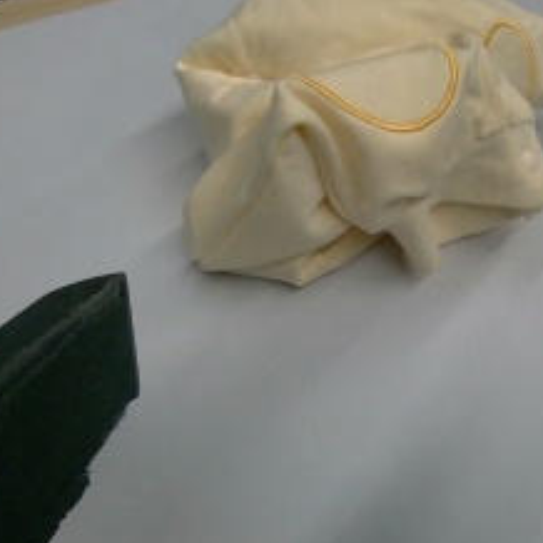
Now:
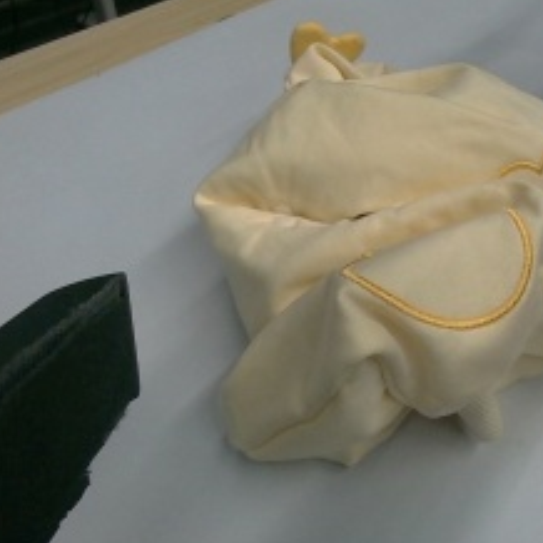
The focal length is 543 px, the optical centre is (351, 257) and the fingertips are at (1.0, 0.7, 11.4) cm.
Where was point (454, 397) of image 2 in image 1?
[383, 195]
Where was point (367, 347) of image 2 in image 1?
[296, 118]
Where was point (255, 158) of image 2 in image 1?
[229, 26]
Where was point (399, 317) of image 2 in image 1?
[329, 106]
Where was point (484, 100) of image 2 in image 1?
out of view
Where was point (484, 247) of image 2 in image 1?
[415, 70]
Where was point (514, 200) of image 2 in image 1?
[449, 44]
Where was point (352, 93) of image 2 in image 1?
out of view
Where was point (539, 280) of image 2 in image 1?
[467, 107]
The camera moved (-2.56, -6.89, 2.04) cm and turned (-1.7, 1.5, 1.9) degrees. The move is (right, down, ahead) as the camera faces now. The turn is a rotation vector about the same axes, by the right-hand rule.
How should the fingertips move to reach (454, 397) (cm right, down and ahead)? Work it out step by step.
Same point in image 1: (383, 195)
Lens distortion: small
Without the rotation = (383, 195) rotated by (1.7, -1.5, -1.9) degrees = (367, 178)
Shift in y = 178 - 397 = -219 px
Pixels from centre = 178 - 257 = -79 px
Depth = (focal length * move down - pixels from centre * move ahead) / shift = (543 * (-6.89) - (-79) * 2.04) / (-219) = (-3741.27 - (-161.16)) / (-219) = -3580.11 / (-219) = 16.3 cm
Right of the camera = (x - centre x) * depth / focal length = (454 - 351) * 16.3 / 543 = 3.1 cm
Down from the camera = (y - centre y) * depth / focal length = (397 - 257) * 16.3 / 543 = 4.2 cm
Offset = (right, down, depth) - fingertips = (3.1, 4.2, 16.3) - (1.0, 0.7, 11.4) = (2.1, 3.5, 4.9) cm
Between the fingers? no
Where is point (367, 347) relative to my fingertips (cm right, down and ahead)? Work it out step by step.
Same point in image 1: (296, 118)
Lens distortion: small
Without the rotation = (296, 118) rotated by (1.7, -1.5, -1.9) degrees = (276, 102)
Shift in y = 102 - 347 = -245 px
Pixels from centre = 102 - 257 = -155 px
Depth = (focal length * move down - pixels from centre * move ahead) / shift = (543 * (-6.89) - (-155) * 2.04) / (-245) = (-3741.27 - (-316.2)) / (-245) = -3425.07 / (-245) = 14.0 cm
Right of the camera = (x - centre x) * depth / focal length = (367 - 351) * 14.0 / 543 = 0.4 cm
Down from the camera = (y - centre y) * depth / focal length = (347 - 257) * 14.0 / 543 = 2.3 cm
Offset = (right, down, depth) - fingertips = (0.4, 2.3, 14.0) - (1.0, 0.7, 11.4) = (-0.6, 1.6, 2.6) cm
Between the fingers? no
